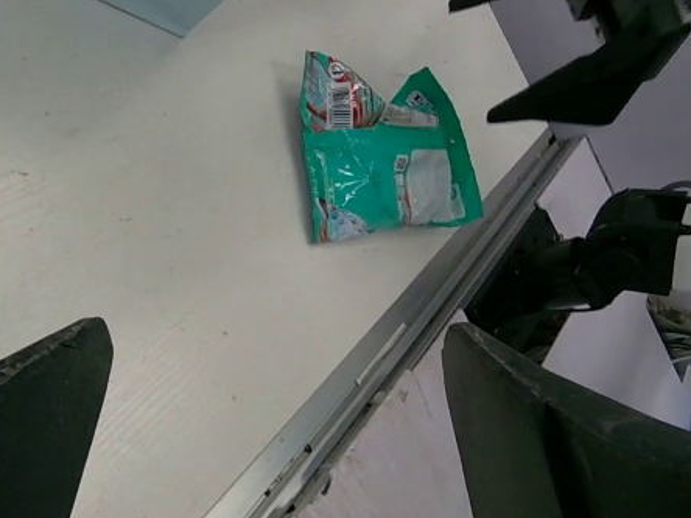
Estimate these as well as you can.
> Need to know the nearer one: the point at (355, 349) or the point at (584, 490).
The point at (584, 490)
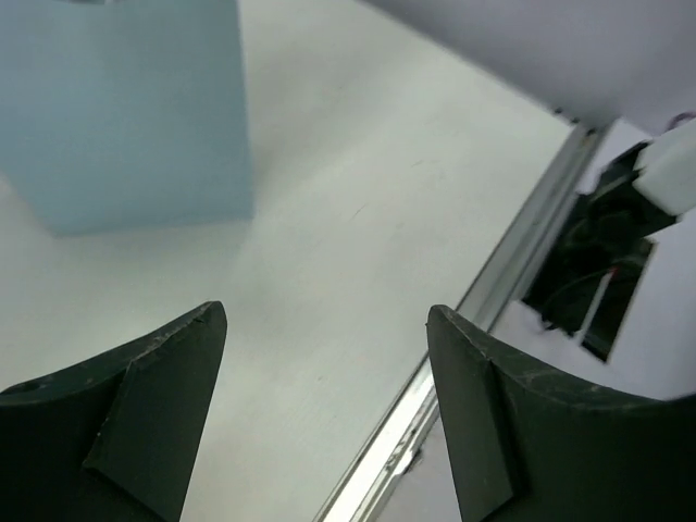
> Need to know the nearer one: the point at (182, 95) or the point at (81, 409).
The point at (81, 409)
